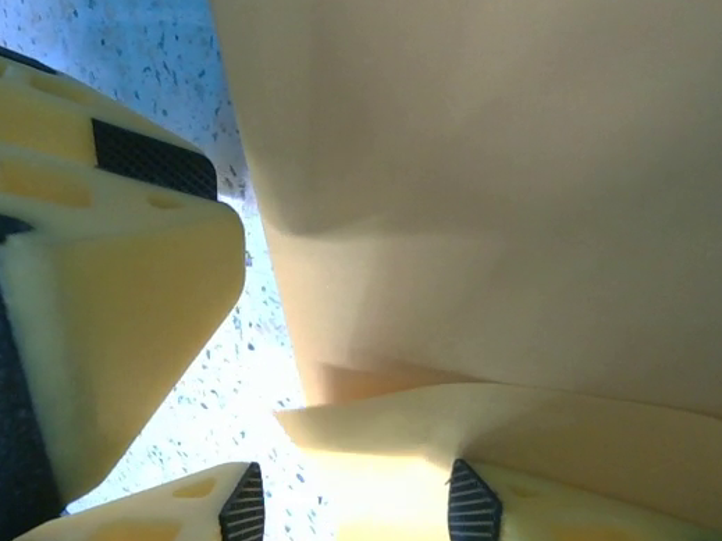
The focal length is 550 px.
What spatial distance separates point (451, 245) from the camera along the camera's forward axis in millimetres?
81

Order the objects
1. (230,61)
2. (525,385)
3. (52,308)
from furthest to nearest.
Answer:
1. (230,61)
2. (525,385)
3. (52,308)

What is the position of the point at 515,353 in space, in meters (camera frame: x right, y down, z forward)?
(0.022, 0.012, 0.079)

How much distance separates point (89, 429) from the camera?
0.06 metres

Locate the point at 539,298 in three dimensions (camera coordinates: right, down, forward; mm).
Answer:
(24, 4, 74)

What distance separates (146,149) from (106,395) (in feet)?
0.16

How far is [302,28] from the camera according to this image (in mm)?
88

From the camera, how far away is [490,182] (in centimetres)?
7.4

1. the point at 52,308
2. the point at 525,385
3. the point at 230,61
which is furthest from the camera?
the point at 230,61

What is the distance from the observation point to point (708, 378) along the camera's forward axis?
0.06 metres

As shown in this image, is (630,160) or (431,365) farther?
(431,365)

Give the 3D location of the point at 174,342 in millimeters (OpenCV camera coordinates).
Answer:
(-25, 10, 71)

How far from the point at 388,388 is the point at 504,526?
3.3cm

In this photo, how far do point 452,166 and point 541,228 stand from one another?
0.050 feet

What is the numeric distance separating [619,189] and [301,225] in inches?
2.18

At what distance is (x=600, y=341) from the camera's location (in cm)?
7.0

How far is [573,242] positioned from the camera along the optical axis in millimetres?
69

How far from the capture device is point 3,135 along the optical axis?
0.269ft

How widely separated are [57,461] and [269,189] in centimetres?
6.0

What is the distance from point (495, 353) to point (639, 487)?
26 mm

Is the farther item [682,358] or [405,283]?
[405,283]

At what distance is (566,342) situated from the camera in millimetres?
73

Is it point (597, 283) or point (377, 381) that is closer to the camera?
point (597, 283)
